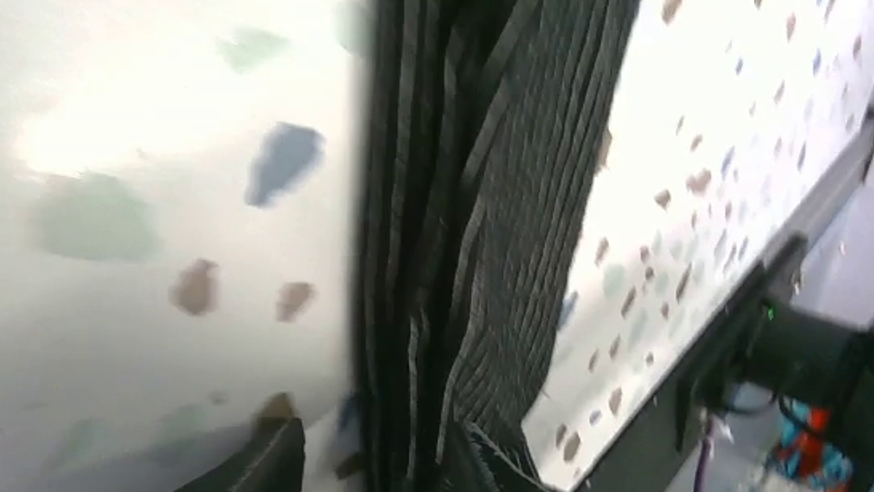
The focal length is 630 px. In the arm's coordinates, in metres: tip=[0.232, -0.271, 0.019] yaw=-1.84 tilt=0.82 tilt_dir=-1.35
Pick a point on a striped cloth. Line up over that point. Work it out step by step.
Striped cloth: at (502, 37)
Spot straight below the gripper: (330, 402)
Error right in the picture ≈ 0.043 m
Error up in the picture ≈ 0.085 m
Picture right, in the arm's axes = (cos(yaw), sin(yaw)) = (cos(-1.84), sin(-1.84)) = (-0.266, -0.964)
Picture up, in the arm's axes = (-sin(yaw), cos(yaw)) = (0.964, -0.266)
Move = error right × picture right + error up × picture up = 0.043 × (-0.266, -0.964) + 0.085 × (0.964, -0.266) = (0.071, -0.064) m
Target = tip + move = (0.232, -0.271) + (0.071, -0.064) = (0.303, -0.335) m
Distance to move = √(0.071² + (-0.064)²) = 0.096 m
Lined up already (within 0.02 m)? 0.096 ≥ 0.02, so no
